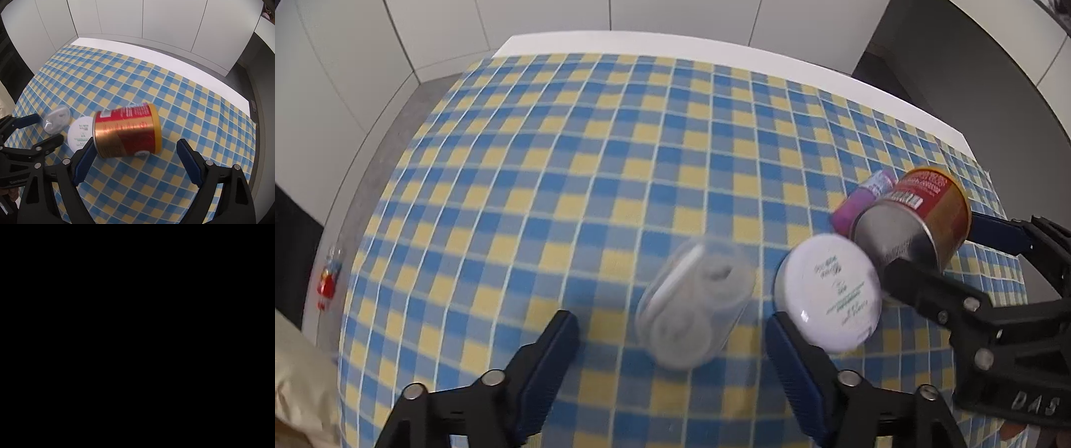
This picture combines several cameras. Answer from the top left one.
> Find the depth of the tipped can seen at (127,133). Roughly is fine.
4 inches.
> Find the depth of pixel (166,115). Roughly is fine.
6 inches.
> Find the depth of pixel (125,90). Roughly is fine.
7 inches.
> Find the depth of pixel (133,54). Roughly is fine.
9 inches.
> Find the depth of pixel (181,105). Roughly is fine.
7 inches.
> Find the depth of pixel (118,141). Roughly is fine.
4 inches.
